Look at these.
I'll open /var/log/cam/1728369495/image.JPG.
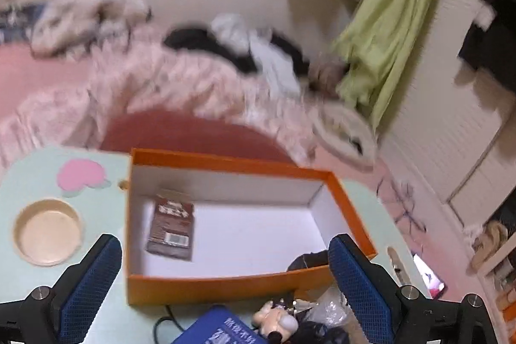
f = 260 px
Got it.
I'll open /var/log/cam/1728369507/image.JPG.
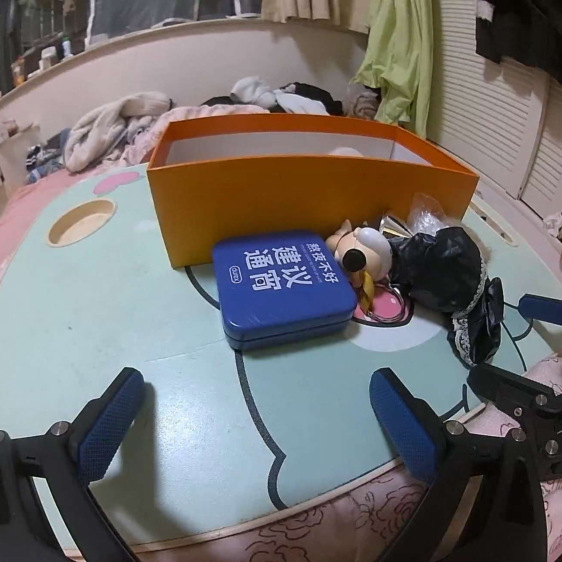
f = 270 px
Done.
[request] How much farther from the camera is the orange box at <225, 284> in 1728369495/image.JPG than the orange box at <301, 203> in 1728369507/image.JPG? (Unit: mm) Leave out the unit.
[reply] 36
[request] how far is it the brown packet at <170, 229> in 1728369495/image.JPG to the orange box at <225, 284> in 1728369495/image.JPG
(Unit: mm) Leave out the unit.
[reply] 88
